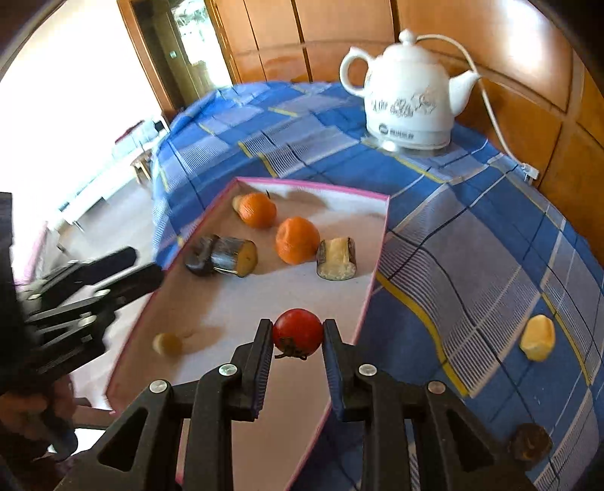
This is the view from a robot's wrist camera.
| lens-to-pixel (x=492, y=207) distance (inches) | 8 |
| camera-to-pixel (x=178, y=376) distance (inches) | 7 |
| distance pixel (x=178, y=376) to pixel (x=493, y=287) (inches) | 12 |
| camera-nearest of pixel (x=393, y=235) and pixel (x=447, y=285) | pixel (x=447, y=285) |
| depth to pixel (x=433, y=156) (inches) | 11 |
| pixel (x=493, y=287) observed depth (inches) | 7 |
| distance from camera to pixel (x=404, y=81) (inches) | 8 |
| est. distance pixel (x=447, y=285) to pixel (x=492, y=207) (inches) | 6 |
